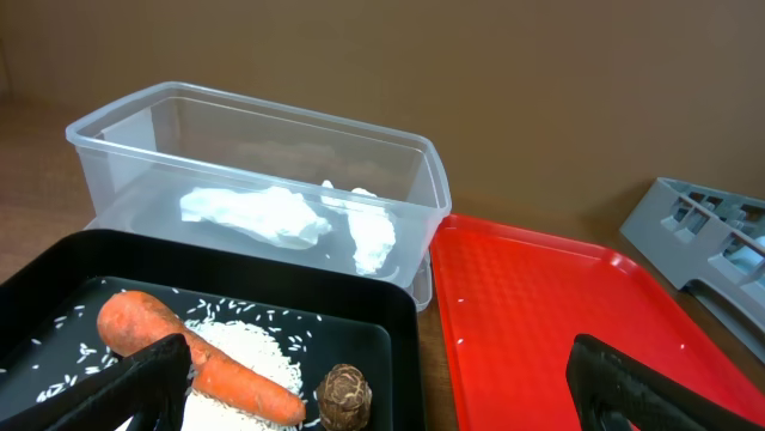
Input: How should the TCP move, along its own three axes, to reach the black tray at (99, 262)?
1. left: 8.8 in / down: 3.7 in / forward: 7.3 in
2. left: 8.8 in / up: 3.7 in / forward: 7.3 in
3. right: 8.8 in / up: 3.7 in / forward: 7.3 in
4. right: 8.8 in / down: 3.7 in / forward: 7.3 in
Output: 1. left: 8.8 in / down: 3.7 in / forward: 7.3 in
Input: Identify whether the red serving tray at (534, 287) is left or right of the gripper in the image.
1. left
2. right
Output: 2. right
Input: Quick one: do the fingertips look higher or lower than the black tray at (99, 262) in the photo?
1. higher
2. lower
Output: 2. lower
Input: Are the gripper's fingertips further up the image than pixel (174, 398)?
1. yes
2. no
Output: 1. yes
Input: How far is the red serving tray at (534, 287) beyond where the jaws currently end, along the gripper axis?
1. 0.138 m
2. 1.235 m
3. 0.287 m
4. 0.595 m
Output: 3. 0.287 m
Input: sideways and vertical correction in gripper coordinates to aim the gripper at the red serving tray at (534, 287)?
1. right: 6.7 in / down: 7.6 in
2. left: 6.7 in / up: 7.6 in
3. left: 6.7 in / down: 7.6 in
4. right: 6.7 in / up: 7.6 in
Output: 1. right: 6.7 in / down: 7.6 in
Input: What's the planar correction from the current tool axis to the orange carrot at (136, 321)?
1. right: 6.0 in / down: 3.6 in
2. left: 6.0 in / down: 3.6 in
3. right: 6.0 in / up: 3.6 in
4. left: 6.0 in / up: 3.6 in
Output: 2. left: 6.0 in / down: 3.6 in
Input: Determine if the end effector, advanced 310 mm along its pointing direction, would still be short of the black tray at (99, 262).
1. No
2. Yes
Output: 1. No
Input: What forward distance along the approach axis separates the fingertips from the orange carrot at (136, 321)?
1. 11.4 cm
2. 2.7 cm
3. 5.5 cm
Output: 1. 11.4 cm
